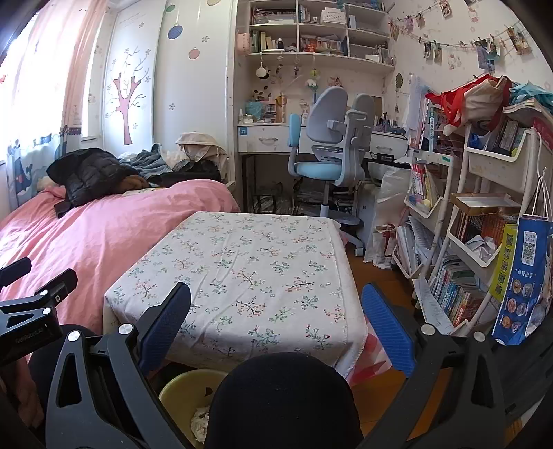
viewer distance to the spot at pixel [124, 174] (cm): 93.5
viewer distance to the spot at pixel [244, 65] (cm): 128.7
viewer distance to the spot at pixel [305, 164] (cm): 110.9
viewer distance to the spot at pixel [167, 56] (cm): 108.3
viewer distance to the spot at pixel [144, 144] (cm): 135.3
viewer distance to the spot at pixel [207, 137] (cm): 118.5
